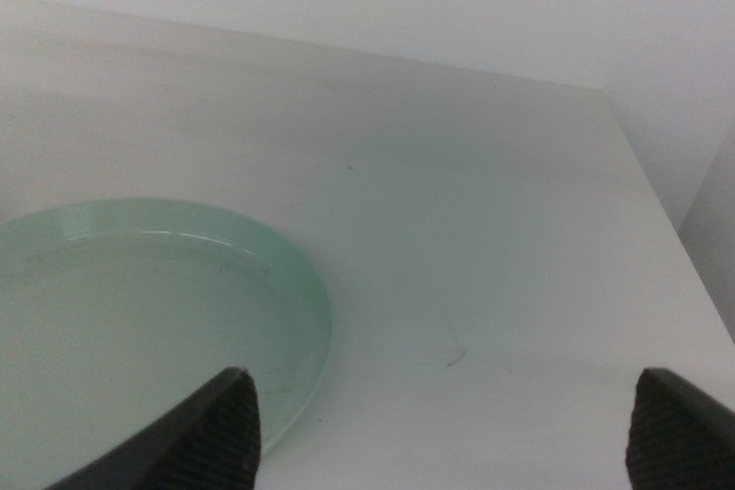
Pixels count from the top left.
**Along the approach axis only, how far from the fingertips to the mint green bowl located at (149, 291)? Use cm.**
approx. 17.6 centimetres

**quick check: the mint green bowl left or right of the tool tip**
left

